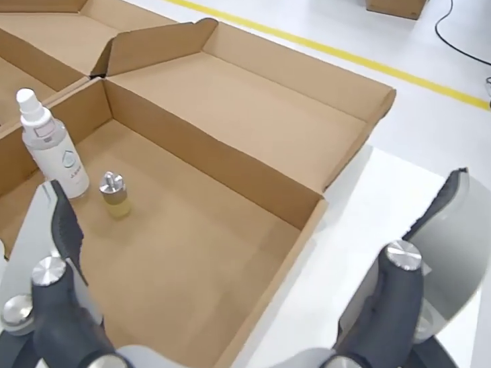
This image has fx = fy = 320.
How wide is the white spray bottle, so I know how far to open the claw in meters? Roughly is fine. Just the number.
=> 0.04
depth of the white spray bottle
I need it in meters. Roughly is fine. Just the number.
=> 0.31
